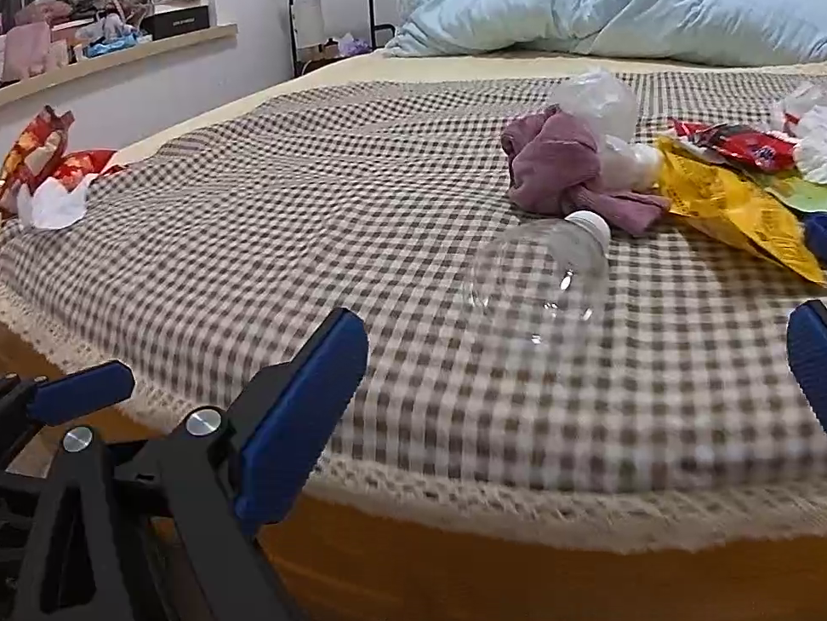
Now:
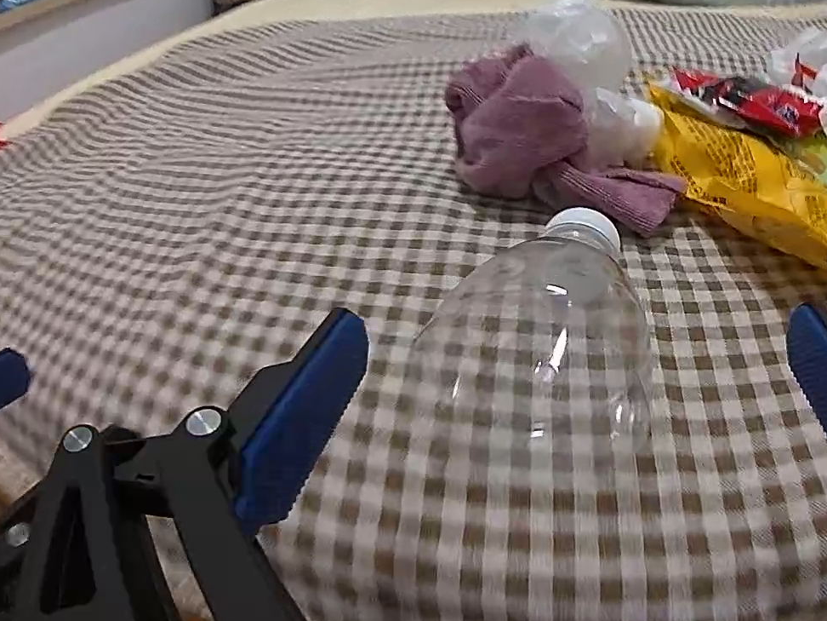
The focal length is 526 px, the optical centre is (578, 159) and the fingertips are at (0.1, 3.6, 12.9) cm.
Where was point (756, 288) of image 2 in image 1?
[708, 270]
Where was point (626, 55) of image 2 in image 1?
[634, 111]
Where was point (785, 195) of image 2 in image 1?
[746, 210]
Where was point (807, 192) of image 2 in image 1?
[765, 208]
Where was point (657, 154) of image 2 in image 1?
[659, 184]
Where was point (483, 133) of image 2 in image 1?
[525, 165]
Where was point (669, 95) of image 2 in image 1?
[671, 141]
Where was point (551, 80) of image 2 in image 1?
[573, 129]
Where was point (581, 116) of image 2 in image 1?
[595, 154]
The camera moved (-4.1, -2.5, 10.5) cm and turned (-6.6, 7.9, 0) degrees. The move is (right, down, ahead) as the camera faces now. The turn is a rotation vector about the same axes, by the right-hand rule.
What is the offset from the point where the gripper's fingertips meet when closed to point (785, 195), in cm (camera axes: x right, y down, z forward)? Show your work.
Match in image 1: (746, 210)
Lens distortion: small
With the camera's turn undone = (746, 210) rotated by (6.6, -7.9, 0) degrees = (668, 148)
Shift in x = 668 - 785 = -117 px
Pixels from centre = 668 - 578 = 90 px
Depth = (focal length * move right - pixels from centre * move ahead) / shift = (526 * (-4.1) - 90 * 10.5) / (-117) = (-2156.6 - 945) / (-117) = -3101.6 / (-117) = 26.5 cm
Right of the camera ~ 11.1 cm
Down from the camera ~ 1.9 cm
Offset = (right, down, depth) - fingertips = (11.1, 1.9, 26.5) - (0.1, 3.6, 12.9) = (11.0, -1.7, 13.6) cm
Is that point where the fingertips would close? no
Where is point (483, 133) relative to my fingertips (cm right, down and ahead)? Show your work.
Match in image 1: (525, 165)
Lens distortion: small
With the camera's turn undone = (525, 165) rotated by (6.6, -7.9, 0) degrees = (450, 104)
Shift in x = 450 - 483 = -33 px
Pixels from centre = 450 - 578 = -128 px
Depth = (focal length * move right - pixels from centre * move ahead) / shift = (526 * (-4.1) - (-128) * 10.5) / (-33) = (-2156.6 - (-1344)) / (-33) = -812.6 / (-33) = 24.6 cm
Right of the camera = (x - centre x) * depth / focal length = (483 - 578) * 24.6 / 526 = -4.4 cm
Down from the camera = (y - centre y) * depth / focal length = (133 - 159) * 24.6 / 526 = -1.2 cm
Offset = (right, down, depth) - fingertips = (-4.4, -1.2, 24.6) - (0.1, 3.6, 12.9) = (-4.5, -4.8, 11.7) cm
Is that point where the fingertips would close? no
